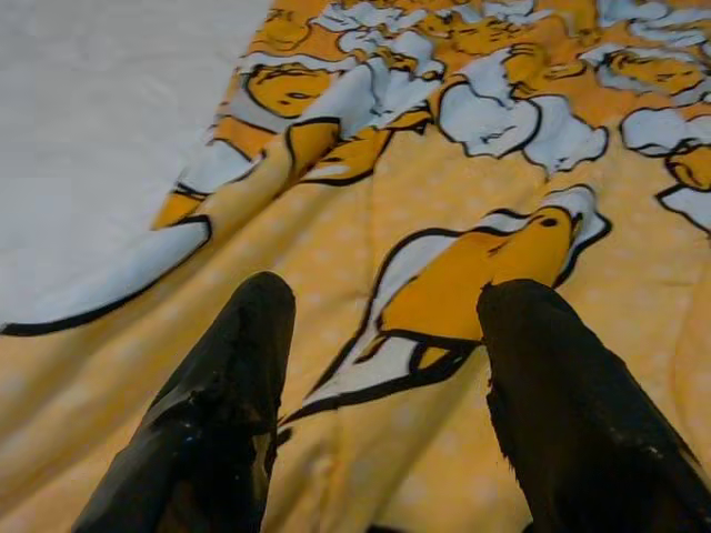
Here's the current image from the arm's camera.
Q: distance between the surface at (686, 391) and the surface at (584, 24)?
around 671 mm
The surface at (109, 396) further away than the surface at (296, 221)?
no
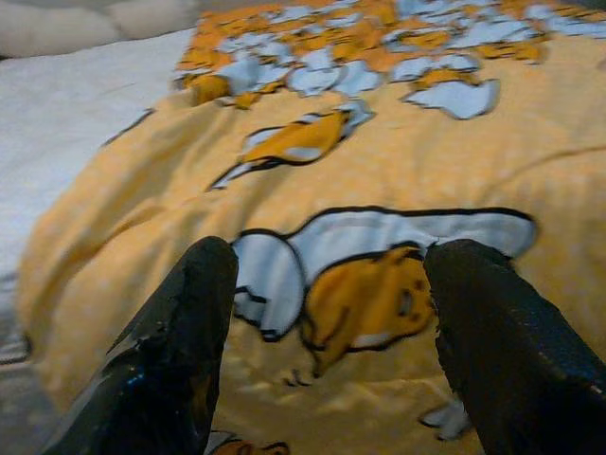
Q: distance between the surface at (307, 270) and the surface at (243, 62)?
around 472 mm
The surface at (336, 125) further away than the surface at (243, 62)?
no
